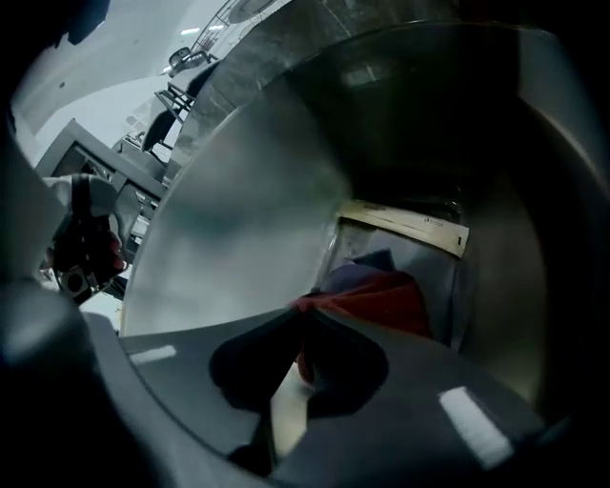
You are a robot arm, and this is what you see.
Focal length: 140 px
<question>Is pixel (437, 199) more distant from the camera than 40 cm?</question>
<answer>No.</answer>
